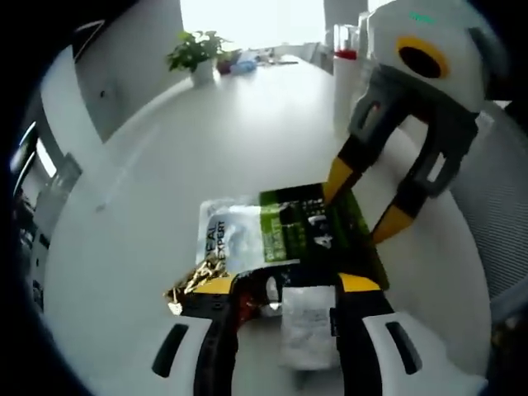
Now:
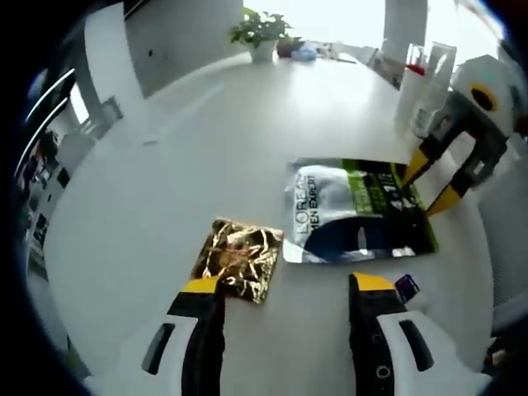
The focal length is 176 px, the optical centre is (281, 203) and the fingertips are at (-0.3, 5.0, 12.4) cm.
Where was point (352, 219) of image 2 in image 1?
[261, 270]
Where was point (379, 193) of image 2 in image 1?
[298, 230]
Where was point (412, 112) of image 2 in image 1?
[350, 108]
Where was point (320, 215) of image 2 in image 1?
[228, 269]
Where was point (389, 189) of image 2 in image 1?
[316, 220]
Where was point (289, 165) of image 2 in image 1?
[205, 211]
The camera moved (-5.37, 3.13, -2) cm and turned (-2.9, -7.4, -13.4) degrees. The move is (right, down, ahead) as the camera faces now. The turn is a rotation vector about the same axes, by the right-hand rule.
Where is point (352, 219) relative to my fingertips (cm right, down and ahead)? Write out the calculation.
Same point in image 1: (261, 270)
Lens distortion: too large to triangulate
Depth by eye ≈ 14.4 cm
Right of the camera ≈ 6.2 cm
Down from the camera ≈ 1.4 cm
Offset = (right, down, depth) - fingertips = (6.2, 1.4, 14.4) - (-0.3, 5.0, 12.4) = (6.5, -3.6, 2.0) cm
Is that point where the fingertips would close? no
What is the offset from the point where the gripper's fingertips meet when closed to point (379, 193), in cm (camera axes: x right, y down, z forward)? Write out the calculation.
Same point in image 1: (298, 230)
Lens distortion: too large to triangulate
Depth by eye ≈ 15.8 cm
Right of the camera ≈ 9.9 cm
Down from the camera ≈ -1.0 cm
Offset = (right, down, depth) - fingertips = (9.9, -1.0, 15.8) - (-0.3, 5.0, 12.4) = (10.2, -6.0, 3.4) cm
Is that point where the fingertips would close? no
